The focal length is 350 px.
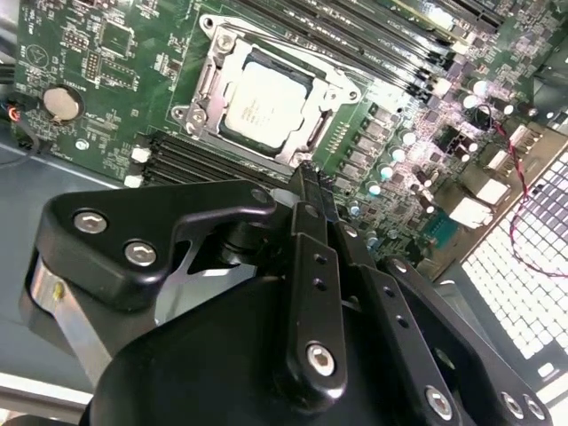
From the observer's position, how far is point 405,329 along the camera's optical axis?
0.263ft

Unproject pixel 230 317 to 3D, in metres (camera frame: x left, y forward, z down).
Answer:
(0.011, 0.072, 0.022)

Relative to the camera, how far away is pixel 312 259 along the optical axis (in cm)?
9.0

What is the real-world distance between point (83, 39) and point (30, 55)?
34 millimetres

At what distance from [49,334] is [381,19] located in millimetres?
207

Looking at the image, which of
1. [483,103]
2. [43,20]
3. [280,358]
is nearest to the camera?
[280,358]

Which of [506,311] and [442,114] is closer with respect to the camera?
[506,311]

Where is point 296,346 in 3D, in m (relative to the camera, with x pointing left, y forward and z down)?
(-0.003, 0.063, 0.024)

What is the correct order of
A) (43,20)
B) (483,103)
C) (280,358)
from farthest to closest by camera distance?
(483,103), (43,20), (280,358)

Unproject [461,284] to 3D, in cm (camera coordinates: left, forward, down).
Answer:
(-12.0, 23.3, 4.9)

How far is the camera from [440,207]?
25.8 cm

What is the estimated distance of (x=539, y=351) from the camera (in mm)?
172

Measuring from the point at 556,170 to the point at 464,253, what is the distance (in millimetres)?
74

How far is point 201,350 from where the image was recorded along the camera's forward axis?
0.062m

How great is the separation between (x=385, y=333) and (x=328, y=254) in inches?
1.03

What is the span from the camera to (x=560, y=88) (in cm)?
20.3

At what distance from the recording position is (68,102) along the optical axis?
0.693 feet

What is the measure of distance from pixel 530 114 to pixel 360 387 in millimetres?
220

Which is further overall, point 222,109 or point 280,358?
point 222,109

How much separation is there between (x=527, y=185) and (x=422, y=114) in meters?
0.076

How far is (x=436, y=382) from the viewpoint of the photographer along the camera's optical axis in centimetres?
6.9

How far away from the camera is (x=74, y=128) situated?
0.738ft

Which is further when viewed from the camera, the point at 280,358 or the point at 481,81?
the point at 481,81
